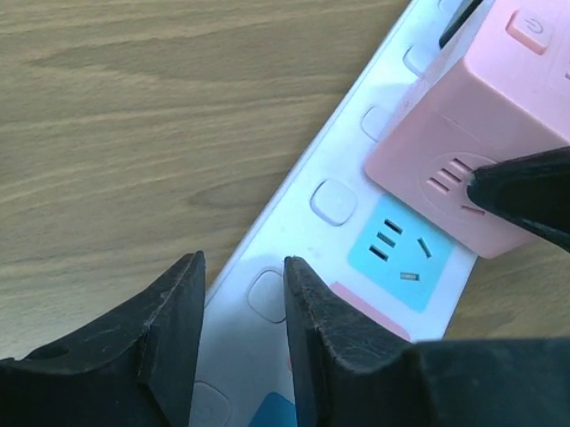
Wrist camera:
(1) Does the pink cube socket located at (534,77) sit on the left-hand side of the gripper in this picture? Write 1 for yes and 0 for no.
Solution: 0
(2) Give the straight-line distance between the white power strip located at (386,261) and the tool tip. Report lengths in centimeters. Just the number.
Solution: 5.3
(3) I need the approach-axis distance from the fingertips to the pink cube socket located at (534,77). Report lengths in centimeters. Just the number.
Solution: 2.5
